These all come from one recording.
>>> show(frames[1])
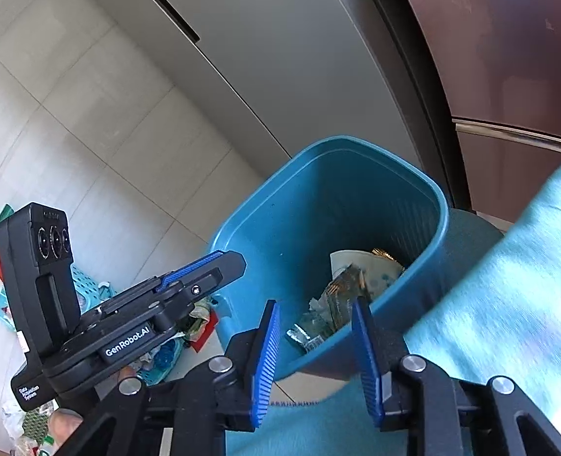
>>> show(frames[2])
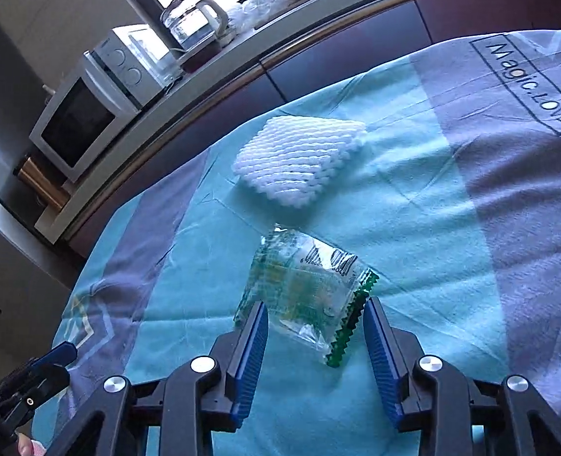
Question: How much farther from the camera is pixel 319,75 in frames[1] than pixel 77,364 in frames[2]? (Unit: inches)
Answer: 10.6 inches

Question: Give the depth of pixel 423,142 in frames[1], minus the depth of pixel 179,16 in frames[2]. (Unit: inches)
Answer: -7.4 inches

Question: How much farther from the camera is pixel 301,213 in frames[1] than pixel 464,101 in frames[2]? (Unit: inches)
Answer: 6.6 inches

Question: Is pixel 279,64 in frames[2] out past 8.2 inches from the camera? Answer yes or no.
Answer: yes

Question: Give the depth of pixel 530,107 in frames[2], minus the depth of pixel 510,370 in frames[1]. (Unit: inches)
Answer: 2.5 inches

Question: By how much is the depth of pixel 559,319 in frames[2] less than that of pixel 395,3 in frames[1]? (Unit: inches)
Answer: 12.2 inches

